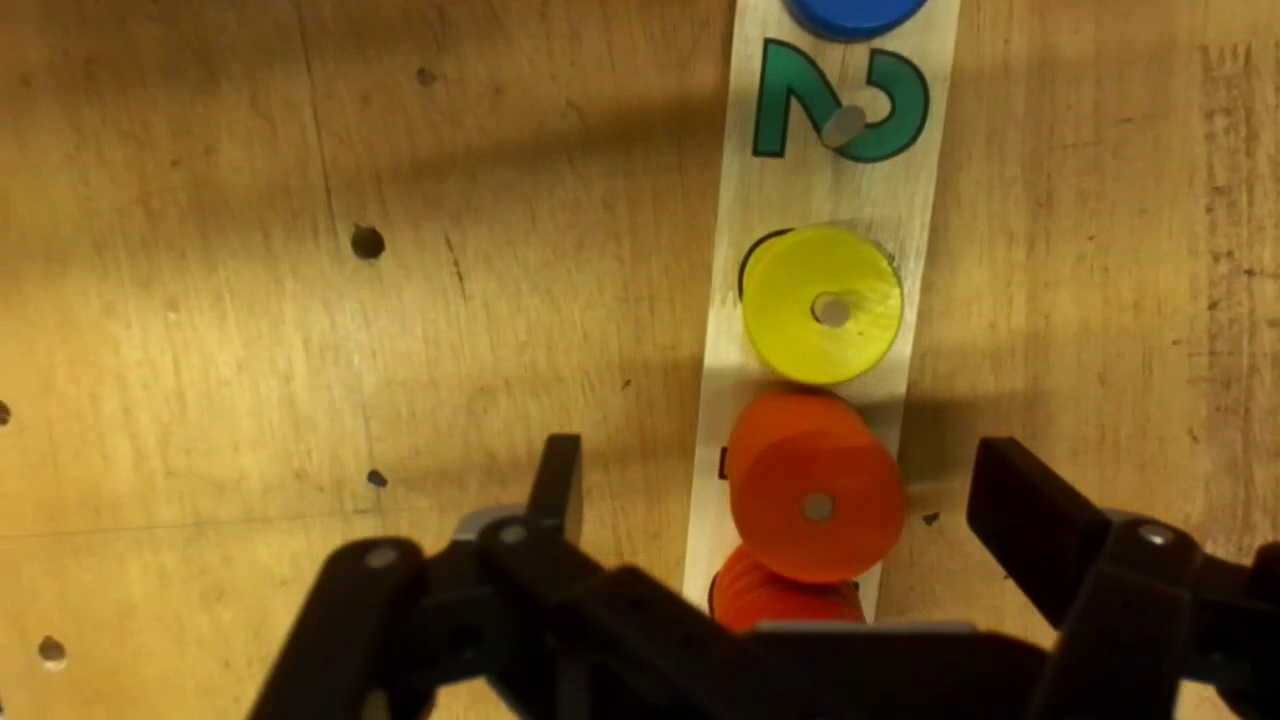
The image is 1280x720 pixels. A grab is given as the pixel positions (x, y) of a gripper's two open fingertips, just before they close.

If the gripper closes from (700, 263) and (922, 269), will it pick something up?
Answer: Yes

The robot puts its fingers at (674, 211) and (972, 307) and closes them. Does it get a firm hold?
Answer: Yes

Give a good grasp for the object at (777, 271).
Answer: [[693, 309], [926, 298]]

